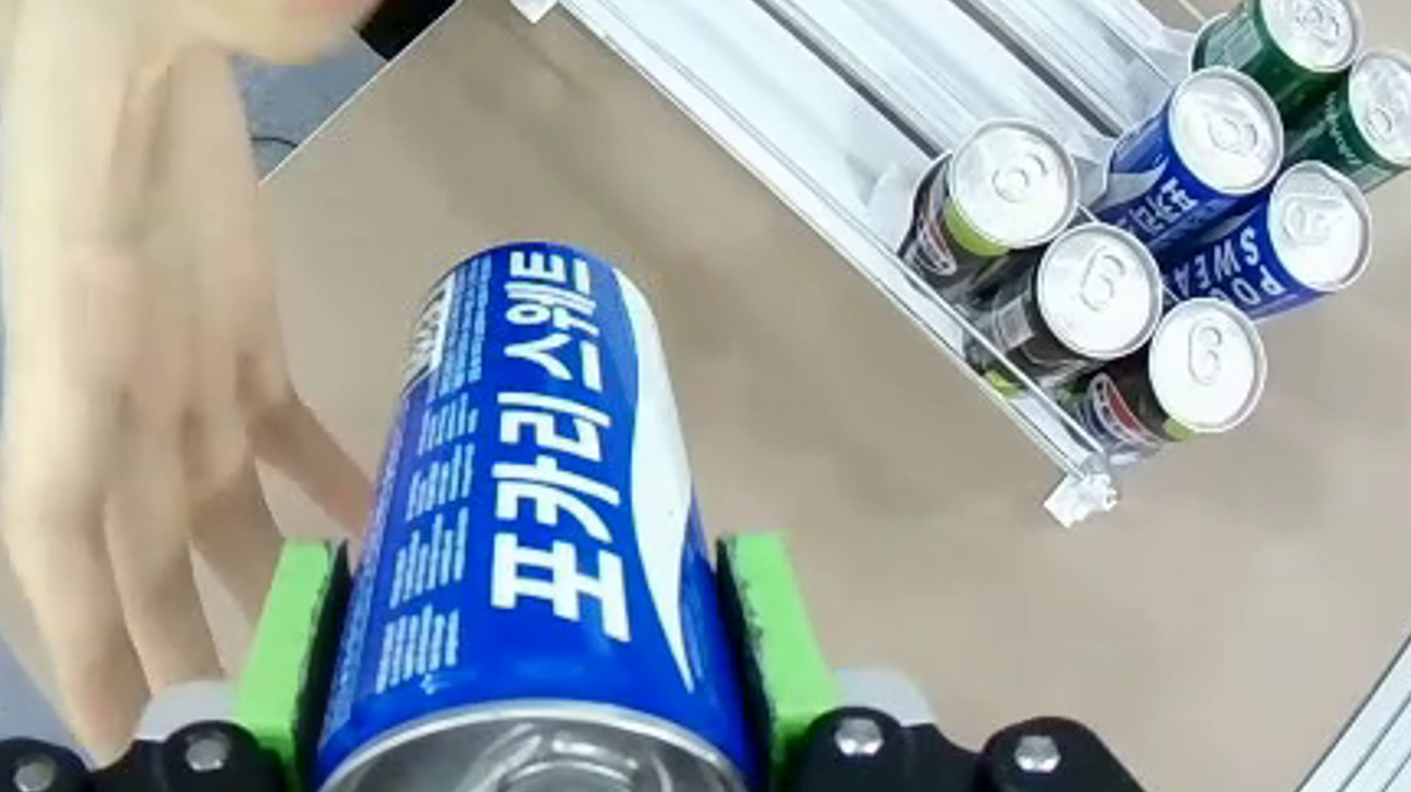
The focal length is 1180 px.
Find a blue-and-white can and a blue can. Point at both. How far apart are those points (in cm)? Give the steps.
Blue-and-white can: at (538, 760), depth ≈ 10.3 cm
Blue can: at (1206, 155), depth ≈ 39.8 cm
Difference across the image ≈ 26.6 cm
Depth difference = 39.8 − 10.3 = 29.5 cm
Total distance = √(difference across the image² + depth difference²) = √(26.6² + 29.5²) = 39.7 cm
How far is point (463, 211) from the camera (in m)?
0.572
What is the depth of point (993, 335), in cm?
47.0
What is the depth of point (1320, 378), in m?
0.503
